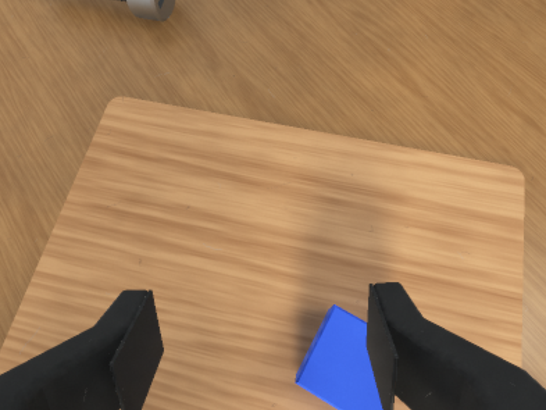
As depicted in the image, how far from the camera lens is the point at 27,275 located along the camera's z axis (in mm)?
231

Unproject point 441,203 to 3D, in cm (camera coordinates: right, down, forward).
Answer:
(10.0, -0.1, 22.6)

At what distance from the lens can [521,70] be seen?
0.252 meters

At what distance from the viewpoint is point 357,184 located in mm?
233

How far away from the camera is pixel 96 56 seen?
0.913 ft

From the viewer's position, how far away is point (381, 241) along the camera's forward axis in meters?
0.222

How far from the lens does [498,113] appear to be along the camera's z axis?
243mm

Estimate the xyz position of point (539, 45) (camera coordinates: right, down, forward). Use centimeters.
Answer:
(18.4, -11.0, 25.7)

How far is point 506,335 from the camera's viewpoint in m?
0.202

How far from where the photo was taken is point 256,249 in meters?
0.225
